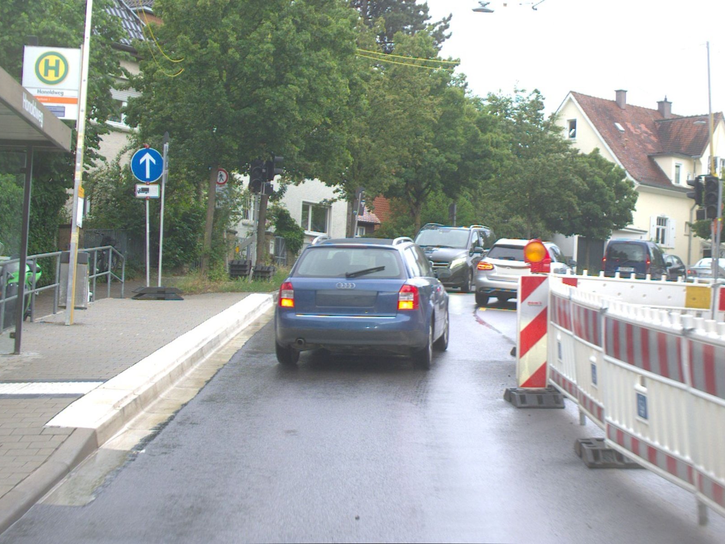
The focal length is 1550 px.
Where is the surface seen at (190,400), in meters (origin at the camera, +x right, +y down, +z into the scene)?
(-1.53, 1.13, 13.88)

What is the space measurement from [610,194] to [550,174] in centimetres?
534

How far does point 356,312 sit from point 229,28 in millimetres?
16494

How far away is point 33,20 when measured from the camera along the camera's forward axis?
3209 cm

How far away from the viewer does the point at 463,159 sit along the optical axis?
5384 cm

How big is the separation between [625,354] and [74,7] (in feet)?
86.7

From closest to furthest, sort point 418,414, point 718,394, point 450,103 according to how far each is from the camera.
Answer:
point 718,394 < point 418,414 < point 450,103

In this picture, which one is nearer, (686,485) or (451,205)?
(686,485)

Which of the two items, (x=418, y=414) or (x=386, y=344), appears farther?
(x=386, y=344)

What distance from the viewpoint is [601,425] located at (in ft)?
40.7

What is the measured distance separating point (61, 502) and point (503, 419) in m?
4.96

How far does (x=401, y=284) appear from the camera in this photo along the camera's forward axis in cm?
1620

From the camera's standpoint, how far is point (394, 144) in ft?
164

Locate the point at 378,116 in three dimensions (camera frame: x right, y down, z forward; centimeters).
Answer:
(42, -413, 4146)

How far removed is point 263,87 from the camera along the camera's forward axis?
3345 centimetres

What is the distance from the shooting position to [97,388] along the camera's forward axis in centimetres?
1282

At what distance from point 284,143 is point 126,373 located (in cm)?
1951

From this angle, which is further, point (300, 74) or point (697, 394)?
point (300, 74)

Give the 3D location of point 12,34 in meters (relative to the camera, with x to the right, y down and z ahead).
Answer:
(-7.17, -4.83, 31.81)

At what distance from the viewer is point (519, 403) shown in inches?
554

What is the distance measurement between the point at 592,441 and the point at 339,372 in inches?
204

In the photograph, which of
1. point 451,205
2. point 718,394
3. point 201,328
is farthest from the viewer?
point 451,205

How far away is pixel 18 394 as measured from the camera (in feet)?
40.5
